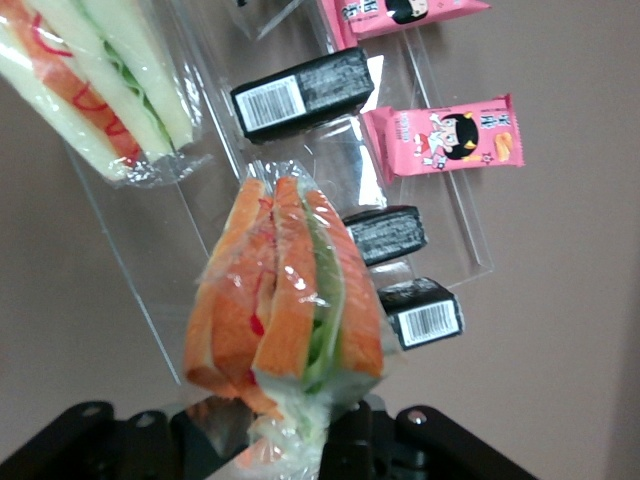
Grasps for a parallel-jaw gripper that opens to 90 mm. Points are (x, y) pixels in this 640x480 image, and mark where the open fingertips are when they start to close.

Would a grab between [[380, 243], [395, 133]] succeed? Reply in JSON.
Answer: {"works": false, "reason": "finger_hits_object"}

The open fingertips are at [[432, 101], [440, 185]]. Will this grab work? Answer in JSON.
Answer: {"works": true}

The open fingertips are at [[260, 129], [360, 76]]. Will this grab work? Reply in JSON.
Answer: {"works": false, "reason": "finger_hits_object"}

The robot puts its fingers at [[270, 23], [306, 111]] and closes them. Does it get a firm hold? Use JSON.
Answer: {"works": false, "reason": "finger_hits_object"}

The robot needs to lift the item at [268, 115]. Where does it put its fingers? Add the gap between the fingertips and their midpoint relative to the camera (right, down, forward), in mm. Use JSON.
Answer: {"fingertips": [[283, 62], [312, 150]], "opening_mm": 53, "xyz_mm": [-16, -78, 226]}

